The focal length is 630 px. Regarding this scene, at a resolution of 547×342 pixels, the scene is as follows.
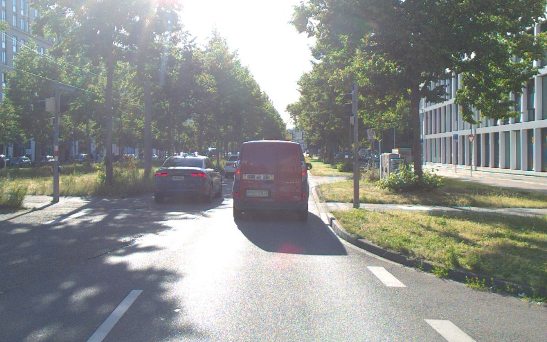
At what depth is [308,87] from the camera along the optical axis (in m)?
51.5

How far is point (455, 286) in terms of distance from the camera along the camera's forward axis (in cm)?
781

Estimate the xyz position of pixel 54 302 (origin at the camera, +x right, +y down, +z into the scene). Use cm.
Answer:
(-225, 128, 648)

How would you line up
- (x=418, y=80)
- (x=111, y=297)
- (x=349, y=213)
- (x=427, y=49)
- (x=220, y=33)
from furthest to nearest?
1. (x=220, y=33)
2. (x=418, y=80)
3. (x=427, y=49)
4. (x=349, y=213)
5. (x=111, y=297)

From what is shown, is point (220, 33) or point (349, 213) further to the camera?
point (220, 33)

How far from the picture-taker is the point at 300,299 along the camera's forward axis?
6821 mm

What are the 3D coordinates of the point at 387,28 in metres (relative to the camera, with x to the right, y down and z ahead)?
(3.47, -4.12, 19.19)

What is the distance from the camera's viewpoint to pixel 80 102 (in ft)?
177

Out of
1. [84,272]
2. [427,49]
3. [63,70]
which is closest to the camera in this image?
[84,272]

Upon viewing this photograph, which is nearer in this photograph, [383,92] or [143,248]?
[143,248]

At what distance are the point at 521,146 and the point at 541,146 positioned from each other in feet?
9.86

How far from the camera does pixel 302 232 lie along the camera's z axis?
41.5ft

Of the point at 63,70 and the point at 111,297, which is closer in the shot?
the point at 111,297

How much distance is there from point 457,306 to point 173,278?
10.9ft

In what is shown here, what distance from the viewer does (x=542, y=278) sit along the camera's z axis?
7.53 m

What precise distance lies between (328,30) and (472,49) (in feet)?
15.1

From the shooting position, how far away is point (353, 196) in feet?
68.2

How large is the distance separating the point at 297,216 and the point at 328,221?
1.05 m

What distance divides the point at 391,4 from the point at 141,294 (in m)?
14.8

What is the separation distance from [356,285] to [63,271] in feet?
11.9

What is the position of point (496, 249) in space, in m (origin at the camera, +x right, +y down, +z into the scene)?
(3.39, 1.13, 9.73)

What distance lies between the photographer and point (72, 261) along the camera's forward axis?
878 centimetres

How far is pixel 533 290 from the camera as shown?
7.45 m
